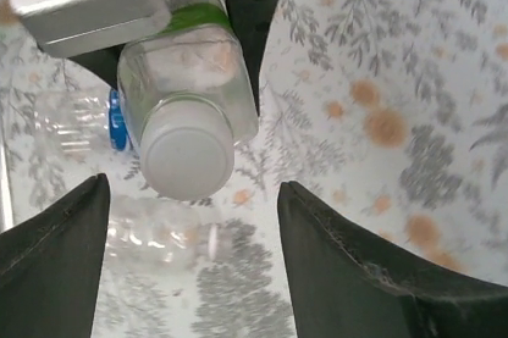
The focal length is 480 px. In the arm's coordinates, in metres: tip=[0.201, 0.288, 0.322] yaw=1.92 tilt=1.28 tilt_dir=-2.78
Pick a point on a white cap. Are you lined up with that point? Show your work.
White cap: pixel (187, 145)
Where the gripper would land if lowered straight down: (195, 202)
Error right in the image ≈ -0.002 m
Error up in the image ≈ 0.015 m
Image right, in the arm's axes = (cos(yaw), sin(yaw)) = (cos(1.92), sin(1.92)) = (-0.342, 0.940)
Image up, in the arm's axes = (-sin(yaw), cos(yaw)) = (-0.940, -0.342)
Move = error right × image right + error up × image up = -0.002 × (-0.342, 0.940) + 0.015 × (-0.940, -0.342) = (-0.013, -0.007) m
Target = tip + move = (0.201, 0.288) + (-0.013, -0.007) = (0.188, 0.281) m
Distance to move = √((-0.013)² + (-0.007)²) = 0.015 m
Lined up (within 0.02 m)? 0.015 < 0.02, so yes
